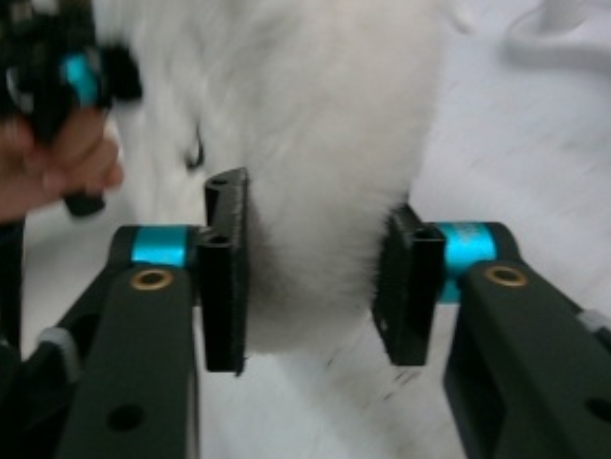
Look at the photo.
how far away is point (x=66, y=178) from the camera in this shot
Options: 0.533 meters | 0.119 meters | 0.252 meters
0.252 meters
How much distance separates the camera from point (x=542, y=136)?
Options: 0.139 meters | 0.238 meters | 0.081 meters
0.238 meters
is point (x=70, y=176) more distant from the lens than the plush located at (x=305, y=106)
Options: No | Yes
Yes
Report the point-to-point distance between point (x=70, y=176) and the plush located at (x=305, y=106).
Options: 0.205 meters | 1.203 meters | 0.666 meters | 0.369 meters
0.205 meters
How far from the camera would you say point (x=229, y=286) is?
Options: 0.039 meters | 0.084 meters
0.084 meters
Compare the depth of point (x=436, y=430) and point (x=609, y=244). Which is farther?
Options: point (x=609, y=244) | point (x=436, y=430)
point (x=609, y=244)
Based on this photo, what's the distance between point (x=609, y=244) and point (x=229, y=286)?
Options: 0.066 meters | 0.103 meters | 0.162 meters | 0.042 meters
0.162 meters
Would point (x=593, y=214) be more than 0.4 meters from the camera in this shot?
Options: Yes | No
No
